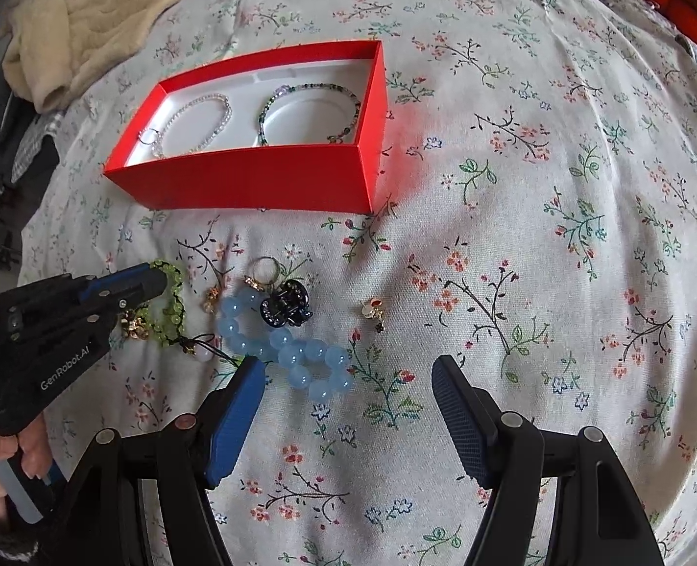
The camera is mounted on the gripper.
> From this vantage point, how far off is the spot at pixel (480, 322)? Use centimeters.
13
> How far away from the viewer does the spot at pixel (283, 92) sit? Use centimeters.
16
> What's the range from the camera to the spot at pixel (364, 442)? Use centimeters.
13
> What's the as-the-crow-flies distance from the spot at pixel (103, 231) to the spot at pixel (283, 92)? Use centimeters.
20
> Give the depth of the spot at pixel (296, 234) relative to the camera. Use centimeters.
17
